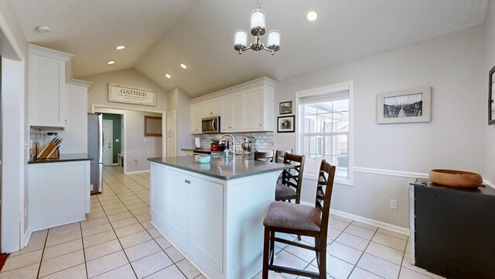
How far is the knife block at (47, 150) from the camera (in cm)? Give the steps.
Endpoints: (53, 144), (40, 159)
Actual span ~ 28.8 cm
Span in the image = sqrt((53 - 40)**2 + (159 - 144)**2) = 20 px
Focal length ~ 200 px
Distance = focal length * actual span / span in the image = 200 * 28.8 / 20 = 288.0 cm
